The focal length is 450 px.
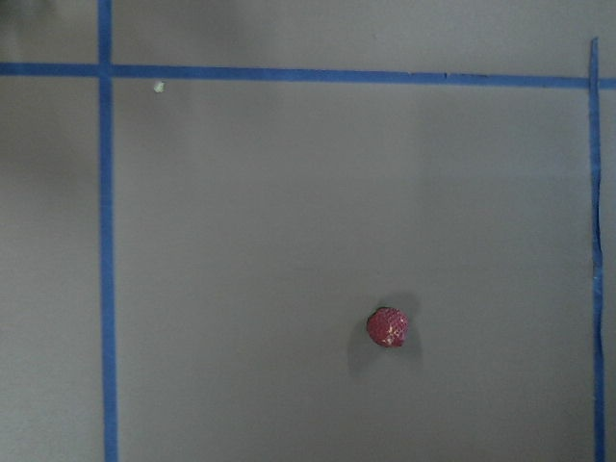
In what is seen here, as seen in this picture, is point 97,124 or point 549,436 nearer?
point 97,124

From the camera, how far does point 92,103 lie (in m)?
0.330

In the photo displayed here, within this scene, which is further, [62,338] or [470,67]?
[470,67]

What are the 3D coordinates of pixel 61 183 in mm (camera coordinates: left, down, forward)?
(181, -37, 327)

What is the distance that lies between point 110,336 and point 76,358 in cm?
2.9

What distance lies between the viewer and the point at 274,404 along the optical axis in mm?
351

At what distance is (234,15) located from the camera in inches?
13.48

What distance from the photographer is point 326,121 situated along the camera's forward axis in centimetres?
35.3

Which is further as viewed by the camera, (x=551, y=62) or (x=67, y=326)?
(x=551, y=62)

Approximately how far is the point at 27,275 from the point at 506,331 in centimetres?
37.8

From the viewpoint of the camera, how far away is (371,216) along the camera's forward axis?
1.177 ft

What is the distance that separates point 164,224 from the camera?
0.338 meters

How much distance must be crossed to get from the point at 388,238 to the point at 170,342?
0.187 metres

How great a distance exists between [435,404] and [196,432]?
0.631 ft

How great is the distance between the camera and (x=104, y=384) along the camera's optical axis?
0.334m

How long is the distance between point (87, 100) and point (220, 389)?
0.783 feet

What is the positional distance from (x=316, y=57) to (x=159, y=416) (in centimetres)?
30.2

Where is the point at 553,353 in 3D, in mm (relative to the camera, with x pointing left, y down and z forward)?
(-210, 103, 382)

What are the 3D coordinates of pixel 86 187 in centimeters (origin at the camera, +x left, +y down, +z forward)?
(16.4, -3.4, 33.0)

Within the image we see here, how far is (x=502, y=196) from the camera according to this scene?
0.374 m

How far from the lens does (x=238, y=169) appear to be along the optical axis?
0.344 meters
